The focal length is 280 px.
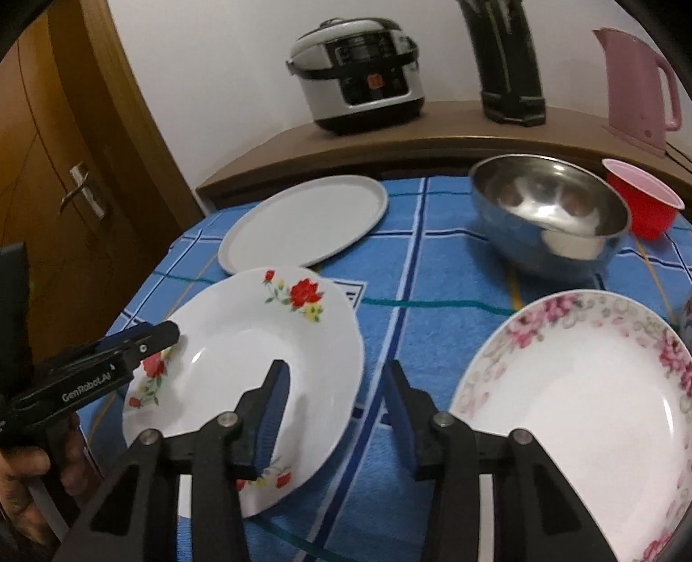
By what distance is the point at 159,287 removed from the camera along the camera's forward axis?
0.994 feet

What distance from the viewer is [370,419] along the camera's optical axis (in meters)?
0.127

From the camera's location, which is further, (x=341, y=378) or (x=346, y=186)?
(x=346, y=186)

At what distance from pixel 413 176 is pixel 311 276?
9.59 inches

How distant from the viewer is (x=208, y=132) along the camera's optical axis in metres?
0.490

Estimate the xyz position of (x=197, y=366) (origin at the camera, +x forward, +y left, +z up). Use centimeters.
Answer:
(17.7, 11.2, -6.4)

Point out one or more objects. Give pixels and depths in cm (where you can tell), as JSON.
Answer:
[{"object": "pink-flowered plate", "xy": [578, 395]}, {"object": "red bowl", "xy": [641, 203]}, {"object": "plain grey plate", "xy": [305, 225], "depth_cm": 29.5}, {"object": "red-flowered plate", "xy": [270, 350], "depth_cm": 17.4}, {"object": "steel bowl", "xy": [547, 216], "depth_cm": 17.2}]

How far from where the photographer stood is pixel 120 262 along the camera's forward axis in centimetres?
49.0

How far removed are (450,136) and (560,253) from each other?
0.245m

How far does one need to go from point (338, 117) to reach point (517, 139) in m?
0.268

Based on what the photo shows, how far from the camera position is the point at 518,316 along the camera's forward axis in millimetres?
113

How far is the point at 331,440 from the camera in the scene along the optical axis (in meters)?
0.096

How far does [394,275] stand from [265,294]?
0.314 ft

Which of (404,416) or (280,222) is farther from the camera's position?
(280,222)

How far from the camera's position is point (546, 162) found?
170mm

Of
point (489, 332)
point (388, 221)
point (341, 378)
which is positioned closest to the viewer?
point (341, 378)

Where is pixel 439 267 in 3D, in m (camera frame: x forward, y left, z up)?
(0.193, -0.069, 0.011)

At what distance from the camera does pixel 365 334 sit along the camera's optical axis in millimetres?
170
